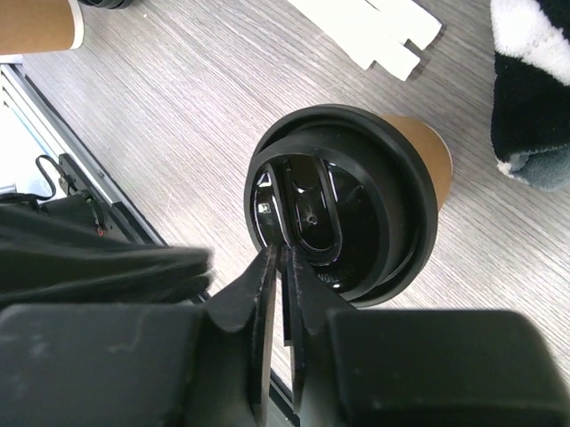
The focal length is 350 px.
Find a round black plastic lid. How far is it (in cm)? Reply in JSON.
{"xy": [383, 223], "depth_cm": 11.7}
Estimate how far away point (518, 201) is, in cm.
18.3
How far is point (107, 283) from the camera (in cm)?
9.4
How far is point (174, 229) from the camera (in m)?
0.403
